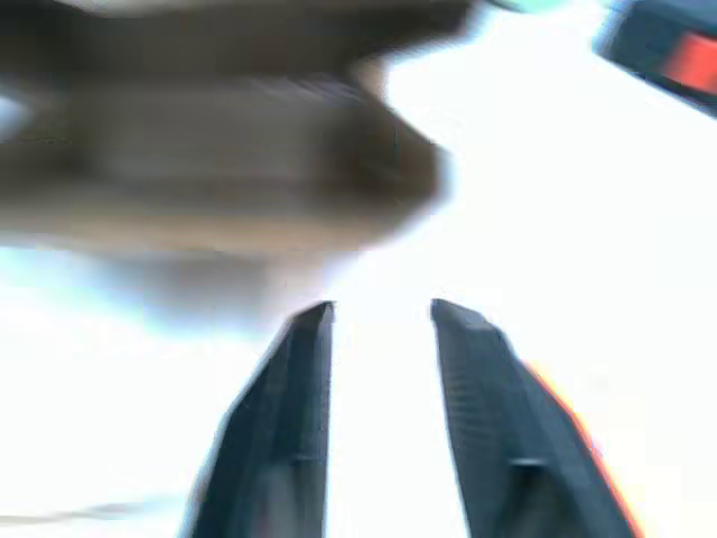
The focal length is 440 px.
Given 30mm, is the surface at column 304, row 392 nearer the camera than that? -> No.
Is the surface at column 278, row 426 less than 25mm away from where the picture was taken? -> No.
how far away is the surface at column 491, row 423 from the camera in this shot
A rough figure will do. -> 64mm.
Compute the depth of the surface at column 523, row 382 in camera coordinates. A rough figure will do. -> 68mm.
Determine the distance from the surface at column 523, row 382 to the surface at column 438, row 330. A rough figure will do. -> 22mm.
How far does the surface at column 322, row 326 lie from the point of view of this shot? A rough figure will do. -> 84mm.
